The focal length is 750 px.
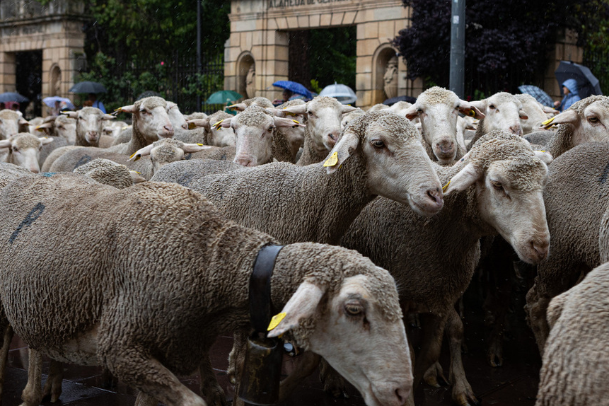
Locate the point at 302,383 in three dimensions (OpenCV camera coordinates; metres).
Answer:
(-0.01, 1.20, 5.01)

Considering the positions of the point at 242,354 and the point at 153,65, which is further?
the point at 153,65

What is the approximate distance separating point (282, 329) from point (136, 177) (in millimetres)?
3287

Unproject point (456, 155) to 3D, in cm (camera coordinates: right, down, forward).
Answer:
(137, -42, 675)

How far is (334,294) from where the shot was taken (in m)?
2.77

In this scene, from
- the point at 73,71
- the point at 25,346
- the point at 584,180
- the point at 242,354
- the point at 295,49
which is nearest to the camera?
the point at 242,354

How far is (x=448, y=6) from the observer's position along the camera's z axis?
15285mm

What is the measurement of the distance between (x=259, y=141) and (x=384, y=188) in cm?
255

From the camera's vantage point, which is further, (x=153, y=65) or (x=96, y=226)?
(x=153, y=65)

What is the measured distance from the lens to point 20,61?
30373mm

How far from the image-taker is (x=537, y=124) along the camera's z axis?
8.20 m

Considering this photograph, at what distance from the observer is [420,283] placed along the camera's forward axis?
4399 mm

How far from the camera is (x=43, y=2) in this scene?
26.2m

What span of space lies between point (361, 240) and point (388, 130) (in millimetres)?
847

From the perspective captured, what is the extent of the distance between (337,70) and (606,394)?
80.3 ft

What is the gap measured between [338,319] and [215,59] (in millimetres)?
21531

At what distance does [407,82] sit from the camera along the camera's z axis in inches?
670

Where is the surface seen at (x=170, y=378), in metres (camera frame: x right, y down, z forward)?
(-0.54, 0.71, 3.02)

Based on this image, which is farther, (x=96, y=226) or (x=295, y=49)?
(x=295, y=49)

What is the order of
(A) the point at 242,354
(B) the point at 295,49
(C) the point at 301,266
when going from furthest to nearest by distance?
(B) the point at 295,49
(A) the point at 242,354
(C) the point at 301,266

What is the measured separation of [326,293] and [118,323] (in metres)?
0.93

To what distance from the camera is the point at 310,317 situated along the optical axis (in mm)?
2742

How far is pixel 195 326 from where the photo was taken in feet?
10.2
